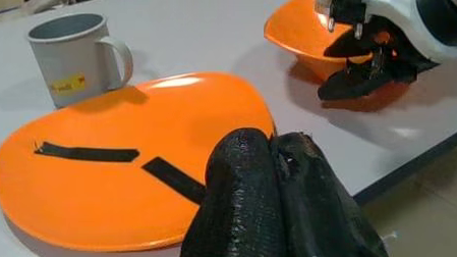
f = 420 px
**Question:** Stitching this image onto the right end of a panorama, would the dark strip sit nearer the stitch line than the far edge? Return JSON.
**Answer:** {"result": "yes"}

**Question:** Which is safer from a crop that removes the top part of the photo, the dark strip or the grey metal mug? Return JSON.
**Answer:** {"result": "the dark strip"}

